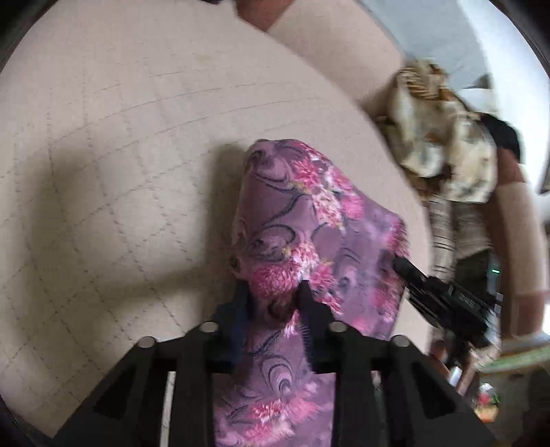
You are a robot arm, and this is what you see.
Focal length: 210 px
The camera's distance to the spot at (205,230) comes out to 13 cm.
Ranking the spot at (278,48) and the spot at (298,259) by depth, the farther comes out as the spot at (278,48).
Of the spot at (373,349) and the spot at (172,139), nearest the camera position is the spot at (373,349).
